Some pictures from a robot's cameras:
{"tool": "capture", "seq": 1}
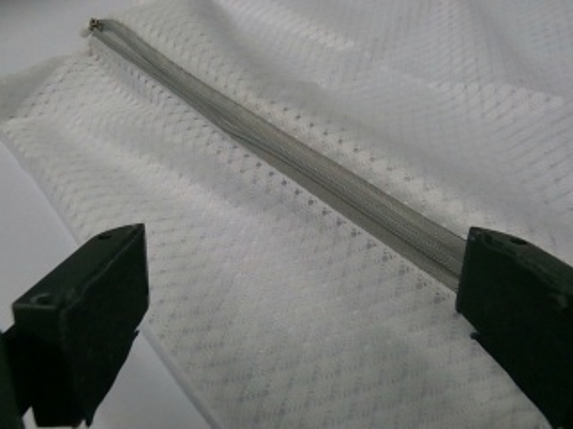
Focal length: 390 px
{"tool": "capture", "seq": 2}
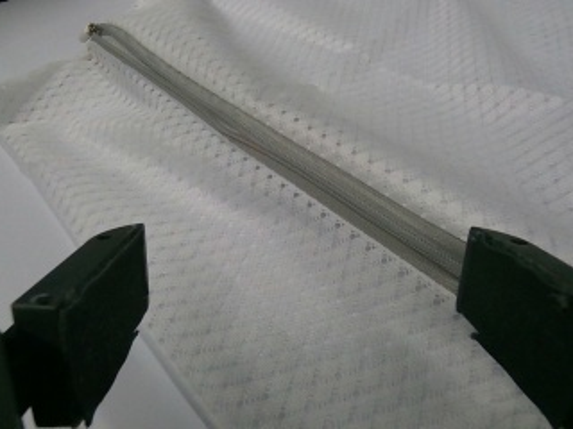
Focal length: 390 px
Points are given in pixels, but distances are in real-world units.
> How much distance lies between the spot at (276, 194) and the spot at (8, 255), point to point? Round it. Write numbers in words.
Four inches.
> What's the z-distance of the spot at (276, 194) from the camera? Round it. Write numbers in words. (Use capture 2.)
Six inches.
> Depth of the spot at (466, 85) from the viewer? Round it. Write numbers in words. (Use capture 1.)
Eight inches.
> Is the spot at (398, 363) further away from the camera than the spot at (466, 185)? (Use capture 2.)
Nope.
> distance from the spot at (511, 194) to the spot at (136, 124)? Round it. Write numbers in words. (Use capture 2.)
Seven inches.
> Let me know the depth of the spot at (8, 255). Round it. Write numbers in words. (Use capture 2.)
Six inches.
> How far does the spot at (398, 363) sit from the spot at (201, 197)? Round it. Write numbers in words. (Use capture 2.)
Four inches.
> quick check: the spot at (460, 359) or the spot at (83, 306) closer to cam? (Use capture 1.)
The spot at (83, 306).
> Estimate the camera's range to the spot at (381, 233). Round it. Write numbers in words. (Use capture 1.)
Six inches.
